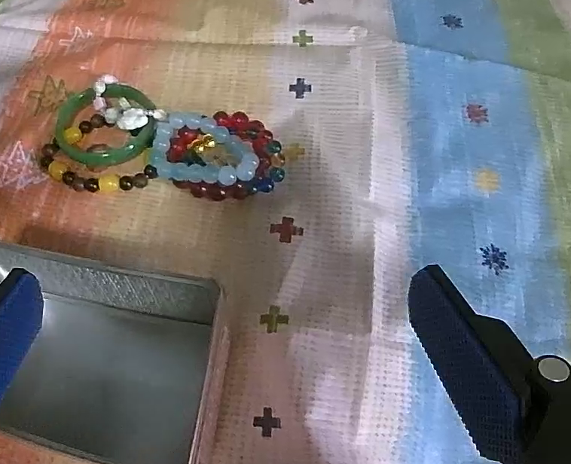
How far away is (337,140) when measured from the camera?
1.029 ft

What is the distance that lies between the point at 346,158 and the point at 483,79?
0.495 ft

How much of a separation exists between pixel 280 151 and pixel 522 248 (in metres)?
0.180

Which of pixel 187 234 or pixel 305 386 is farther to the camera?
pixel 187 234

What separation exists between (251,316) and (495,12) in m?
0.374

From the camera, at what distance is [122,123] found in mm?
296

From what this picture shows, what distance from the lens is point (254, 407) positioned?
23.3 centimetres

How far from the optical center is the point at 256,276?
0.881 feet

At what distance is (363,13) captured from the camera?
1.227ft

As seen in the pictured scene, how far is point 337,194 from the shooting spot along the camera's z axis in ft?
0.964

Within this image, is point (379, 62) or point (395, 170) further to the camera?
point (379, 62)

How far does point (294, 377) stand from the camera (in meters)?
0.236

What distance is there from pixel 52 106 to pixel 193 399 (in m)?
0.239

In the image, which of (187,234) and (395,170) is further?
(395,170)

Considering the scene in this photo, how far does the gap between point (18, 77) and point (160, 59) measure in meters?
0.124

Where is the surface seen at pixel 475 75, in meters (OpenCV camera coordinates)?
(0.161, -0.122, 0.347)

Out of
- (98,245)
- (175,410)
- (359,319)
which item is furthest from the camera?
(98,245)

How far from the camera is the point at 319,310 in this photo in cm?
25.5

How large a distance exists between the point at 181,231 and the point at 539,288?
0.778 ft

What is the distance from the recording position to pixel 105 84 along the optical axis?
1.020 feet

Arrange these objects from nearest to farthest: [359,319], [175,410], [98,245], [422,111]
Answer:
[175,410] → [359,319] → [98,245] → [422,111]

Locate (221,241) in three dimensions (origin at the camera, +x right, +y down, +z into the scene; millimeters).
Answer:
(-39, 6, 281)

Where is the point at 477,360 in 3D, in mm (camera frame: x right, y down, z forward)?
(39, 27, 86)
